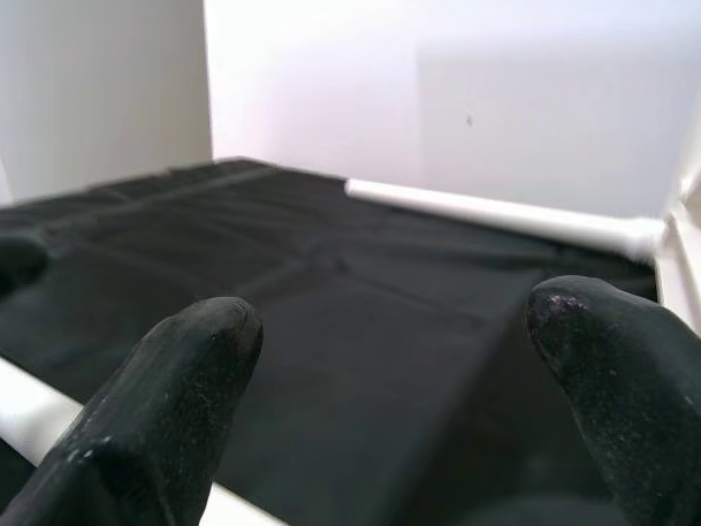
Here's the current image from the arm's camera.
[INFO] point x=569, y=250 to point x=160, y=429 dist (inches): 22
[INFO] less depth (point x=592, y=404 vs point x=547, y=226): point x=592, y=404
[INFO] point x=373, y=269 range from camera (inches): 19
